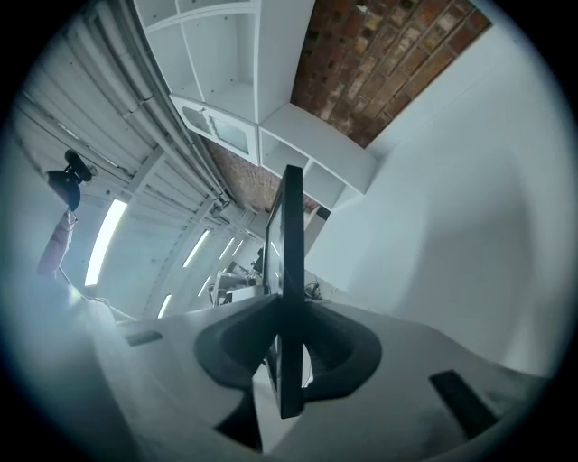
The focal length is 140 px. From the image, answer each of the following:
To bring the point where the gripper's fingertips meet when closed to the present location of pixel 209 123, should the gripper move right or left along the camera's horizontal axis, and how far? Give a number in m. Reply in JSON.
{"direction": "left", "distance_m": 0.458}

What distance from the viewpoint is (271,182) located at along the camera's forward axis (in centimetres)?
177.7

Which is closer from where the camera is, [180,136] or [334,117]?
[334,117]

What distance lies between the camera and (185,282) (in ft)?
11.593

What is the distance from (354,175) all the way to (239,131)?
0.633 metres

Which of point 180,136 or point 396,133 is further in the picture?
point 180,136

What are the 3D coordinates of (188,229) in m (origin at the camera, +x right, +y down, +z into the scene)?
(-2.612, 0.010, 3.083)

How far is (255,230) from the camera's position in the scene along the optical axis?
2974 millimetres

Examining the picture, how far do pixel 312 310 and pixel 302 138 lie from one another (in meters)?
0.742

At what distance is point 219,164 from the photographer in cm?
217.5

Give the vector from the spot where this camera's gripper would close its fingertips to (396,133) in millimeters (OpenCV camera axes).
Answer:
(403, -409, 256)

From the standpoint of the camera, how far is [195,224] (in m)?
3.133

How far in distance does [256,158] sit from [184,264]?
4.186 metres

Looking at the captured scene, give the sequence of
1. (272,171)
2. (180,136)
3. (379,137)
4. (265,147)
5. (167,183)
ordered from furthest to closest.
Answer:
(167,183) > (180,136) > (272,171) > (265,147) > (379,137)

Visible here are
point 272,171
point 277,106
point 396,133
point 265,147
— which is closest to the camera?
point 396,133

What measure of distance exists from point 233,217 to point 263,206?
5.484 ft

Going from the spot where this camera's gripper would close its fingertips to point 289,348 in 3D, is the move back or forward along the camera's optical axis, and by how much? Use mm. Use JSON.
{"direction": "back", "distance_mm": 22}

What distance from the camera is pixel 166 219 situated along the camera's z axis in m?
2.239

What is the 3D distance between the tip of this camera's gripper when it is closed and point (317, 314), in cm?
3.5

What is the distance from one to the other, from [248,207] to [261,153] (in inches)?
133.89

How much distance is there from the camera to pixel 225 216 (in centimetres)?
414.1

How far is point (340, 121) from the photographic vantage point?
0.592 meters

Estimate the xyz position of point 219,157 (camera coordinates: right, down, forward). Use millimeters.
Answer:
(-1082, -1131, 1868)

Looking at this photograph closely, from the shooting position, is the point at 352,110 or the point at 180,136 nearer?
the point at 352,110

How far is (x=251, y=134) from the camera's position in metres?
0.589

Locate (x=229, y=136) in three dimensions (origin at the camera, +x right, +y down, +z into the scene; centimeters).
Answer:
(-35.9, -56.6, 70.1)

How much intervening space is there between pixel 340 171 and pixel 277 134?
1.189 ft
